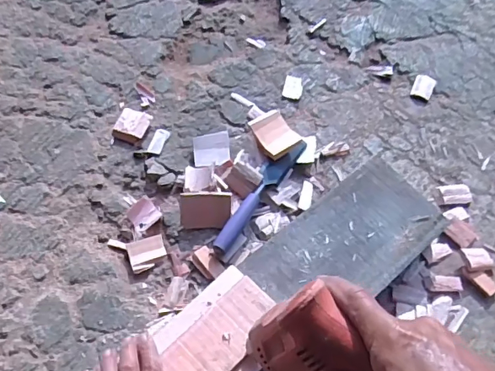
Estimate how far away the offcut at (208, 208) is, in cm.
74.7
